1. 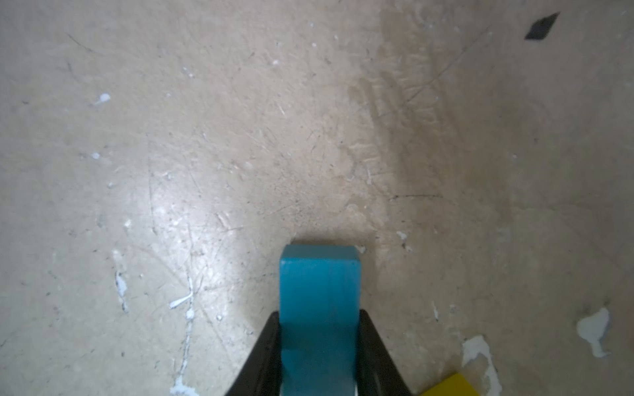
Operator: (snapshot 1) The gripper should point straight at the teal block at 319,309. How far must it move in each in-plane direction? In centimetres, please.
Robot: Roughly 0.1 centimetres to the right and 1.7 centimetres up.
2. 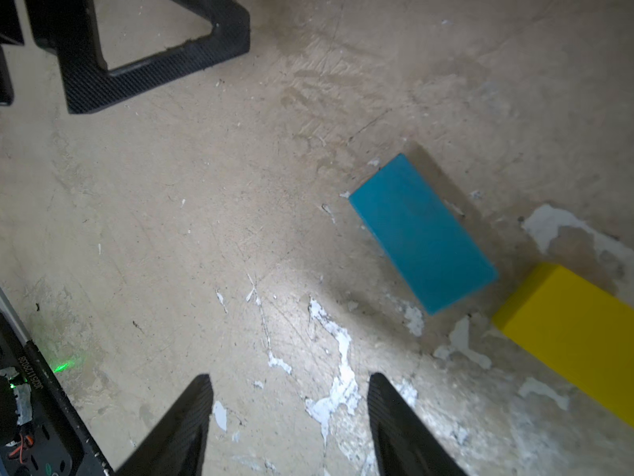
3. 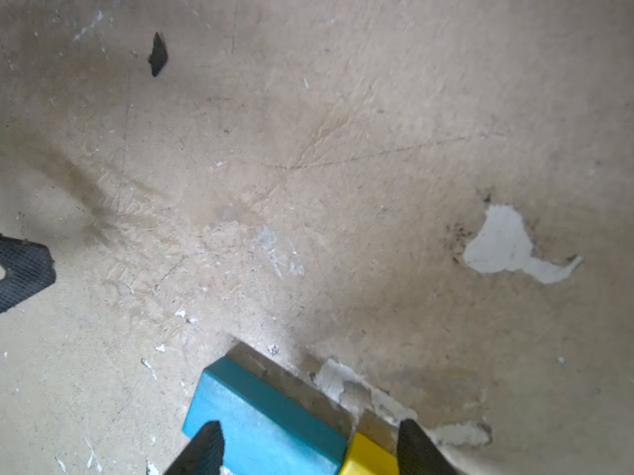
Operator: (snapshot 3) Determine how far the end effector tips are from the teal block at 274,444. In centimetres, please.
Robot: Around 2.1 centimetres to the teal block at 274,444.
